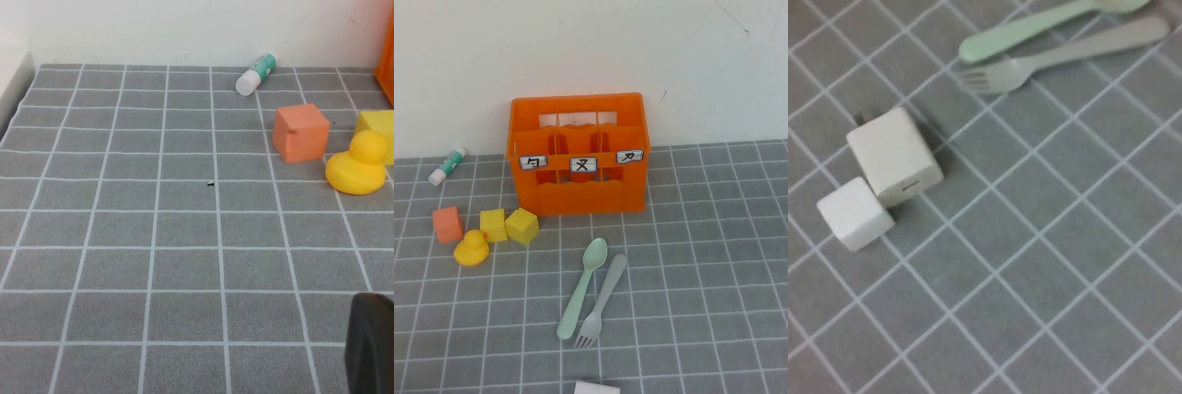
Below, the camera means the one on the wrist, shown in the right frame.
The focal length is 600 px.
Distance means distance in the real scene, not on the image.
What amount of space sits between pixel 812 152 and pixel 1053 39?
0.198 meters

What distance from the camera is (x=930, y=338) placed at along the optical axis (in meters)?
0.385

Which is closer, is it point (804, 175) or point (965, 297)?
point (965, 297)

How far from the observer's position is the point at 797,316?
0.401 m

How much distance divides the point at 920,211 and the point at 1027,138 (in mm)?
92

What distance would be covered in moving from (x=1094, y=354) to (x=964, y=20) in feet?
0.895

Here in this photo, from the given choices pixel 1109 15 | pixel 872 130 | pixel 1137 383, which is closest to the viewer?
pixel 1137 383

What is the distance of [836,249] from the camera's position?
0.415 m

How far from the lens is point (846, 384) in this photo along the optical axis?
1.249 feet

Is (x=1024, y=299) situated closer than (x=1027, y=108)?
Yes

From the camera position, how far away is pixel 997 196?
0.419 metres

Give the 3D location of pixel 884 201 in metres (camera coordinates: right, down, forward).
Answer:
(-0.067, 0.003, 0.403)

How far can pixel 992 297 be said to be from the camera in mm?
391

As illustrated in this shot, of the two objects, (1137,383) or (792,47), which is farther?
(792,47)

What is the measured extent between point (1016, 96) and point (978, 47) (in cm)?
4.6

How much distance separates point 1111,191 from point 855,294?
0.186 meters

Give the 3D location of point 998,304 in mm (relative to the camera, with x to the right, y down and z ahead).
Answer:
(9, 70, 389)

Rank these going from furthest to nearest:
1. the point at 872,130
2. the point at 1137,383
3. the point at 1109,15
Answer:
the point at 1109,15 > the point at 872,130 > the point at 1137,383

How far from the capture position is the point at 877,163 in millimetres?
398

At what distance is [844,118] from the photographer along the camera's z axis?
1.498 ft

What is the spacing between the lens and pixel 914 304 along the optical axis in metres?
0.395

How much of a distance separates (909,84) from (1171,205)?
0.693ft

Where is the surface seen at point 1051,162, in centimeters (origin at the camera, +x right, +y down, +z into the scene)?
(4.7, -2.4, 42.4)
